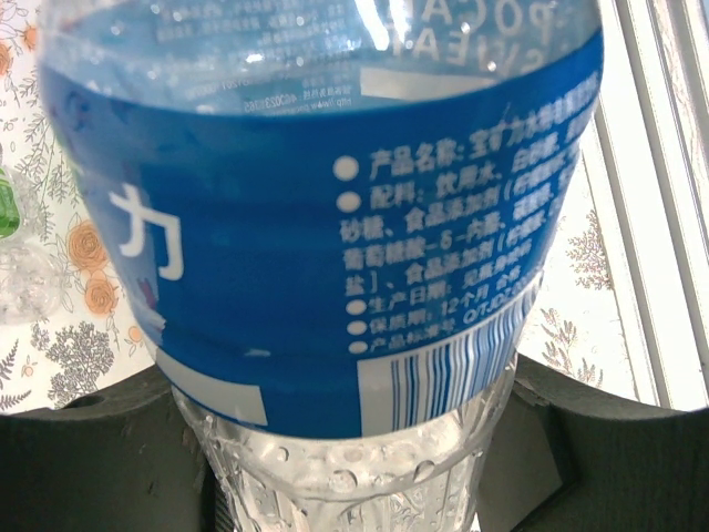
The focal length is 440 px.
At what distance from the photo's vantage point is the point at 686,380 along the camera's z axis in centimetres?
28.1

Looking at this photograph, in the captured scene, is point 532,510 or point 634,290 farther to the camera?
point 634,290

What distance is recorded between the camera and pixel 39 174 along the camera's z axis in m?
0.349

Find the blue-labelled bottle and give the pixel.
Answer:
[321, 255]

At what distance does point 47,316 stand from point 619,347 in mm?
430

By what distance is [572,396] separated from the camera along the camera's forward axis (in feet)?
0.231

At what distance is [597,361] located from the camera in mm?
288

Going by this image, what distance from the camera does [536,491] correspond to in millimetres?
70

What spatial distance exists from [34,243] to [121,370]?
127 millimetres

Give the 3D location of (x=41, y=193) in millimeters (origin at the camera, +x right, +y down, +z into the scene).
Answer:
(-250, -60, 348)

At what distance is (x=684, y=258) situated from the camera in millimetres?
281

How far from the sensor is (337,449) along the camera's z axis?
65mm

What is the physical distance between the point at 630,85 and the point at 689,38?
44mm

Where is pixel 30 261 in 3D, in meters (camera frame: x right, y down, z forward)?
(-0.261, -0.005, 0.350)

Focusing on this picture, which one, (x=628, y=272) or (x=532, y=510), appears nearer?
(x=532, y=510)

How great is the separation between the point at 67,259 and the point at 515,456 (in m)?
0.374

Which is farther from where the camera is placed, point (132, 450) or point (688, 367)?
point (688, 367)

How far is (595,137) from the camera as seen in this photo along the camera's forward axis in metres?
0.287
